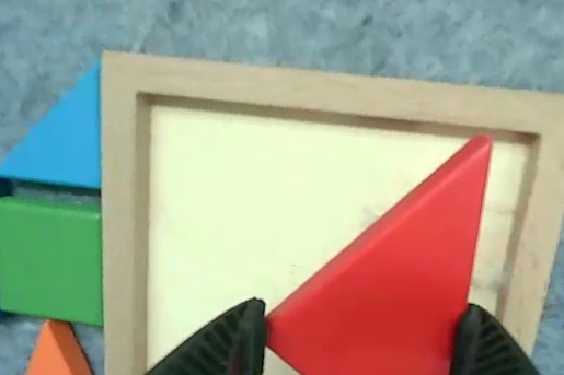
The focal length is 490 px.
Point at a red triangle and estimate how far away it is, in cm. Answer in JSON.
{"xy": [403, 266], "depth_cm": 11.3}
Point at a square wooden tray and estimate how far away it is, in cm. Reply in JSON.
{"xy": [338, 83], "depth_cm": 12.1}
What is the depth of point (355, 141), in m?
0.129
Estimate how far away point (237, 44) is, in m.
0.130
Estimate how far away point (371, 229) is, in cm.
11.6
